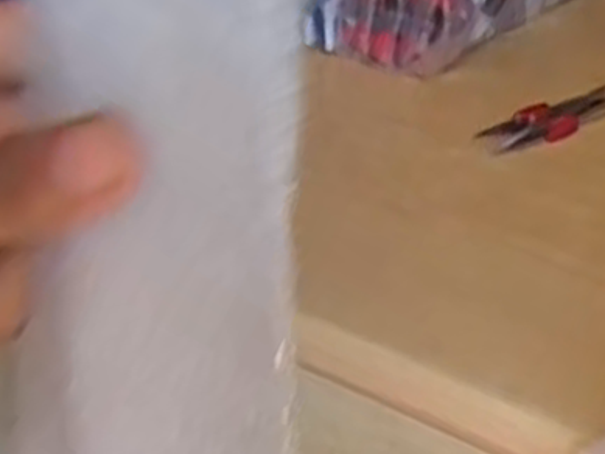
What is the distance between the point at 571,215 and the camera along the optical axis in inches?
19.72

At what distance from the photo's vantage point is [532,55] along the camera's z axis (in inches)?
26.07

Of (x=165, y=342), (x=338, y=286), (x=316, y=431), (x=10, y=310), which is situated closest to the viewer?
(x=165, y=342)

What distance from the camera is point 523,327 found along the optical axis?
1.405 feet

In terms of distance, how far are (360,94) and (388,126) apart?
4.6cm

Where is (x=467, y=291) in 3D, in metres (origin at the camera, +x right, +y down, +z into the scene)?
(0.063, 0.025, 0.447)

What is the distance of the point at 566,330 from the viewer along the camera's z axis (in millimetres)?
426

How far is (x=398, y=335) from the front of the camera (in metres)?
0.42

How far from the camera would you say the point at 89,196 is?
218 millimetres

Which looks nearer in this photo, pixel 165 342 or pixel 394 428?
pixel 165 342

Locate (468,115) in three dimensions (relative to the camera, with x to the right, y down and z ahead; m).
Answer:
(0.084, -0.056, 0.589)

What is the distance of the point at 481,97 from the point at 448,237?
0.502 feet

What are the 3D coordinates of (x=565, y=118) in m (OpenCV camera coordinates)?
(0.130, -0.054, 0.571)

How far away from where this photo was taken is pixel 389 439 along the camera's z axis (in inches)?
18.37

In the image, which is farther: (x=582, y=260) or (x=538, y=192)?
(x=538, y=192)

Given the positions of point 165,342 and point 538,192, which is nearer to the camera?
point 165,342

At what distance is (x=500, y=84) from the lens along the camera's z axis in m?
0.62

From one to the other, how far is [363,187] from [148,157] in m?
0.30

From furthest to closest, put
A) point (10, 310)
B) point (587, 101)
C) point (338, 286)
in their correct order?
point (587, 101), point (338, 286), point (10, 310)

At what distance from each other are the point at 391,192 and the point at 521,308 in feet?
0.32

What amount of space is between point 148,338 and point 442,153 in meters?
0.35

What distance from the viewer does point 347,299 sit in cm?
43.1

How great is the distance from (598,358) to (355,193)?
13.9 centimetres
